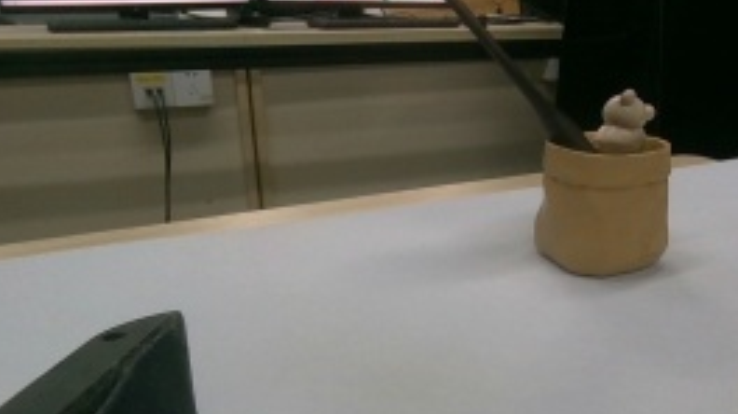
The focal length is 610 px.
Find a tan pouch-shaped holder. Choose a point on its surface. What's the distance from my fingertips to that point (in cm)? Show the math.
Where the fingertips would meet: pixel (466, 337), depth ≈ 11.4 cm
Tan pouch-shaped holder: pixel (599, 230), depth ≈ 36.7 cm
Forward = object depth - fingertip depth = 36.7 - 11.4 = 25.3 cm
Right of the fingertips ≈ 10.2 cm
Down from the fingertips ≈ -4.8 cm
Straight-line distance = √(forward² + right² + down²) = √(25.3² + 10.2² + (-4.8)²) = 27.7 cm
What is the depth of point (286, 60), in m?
1.38
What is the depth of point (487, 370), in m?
0.29
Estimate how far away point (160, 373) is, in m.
0.08
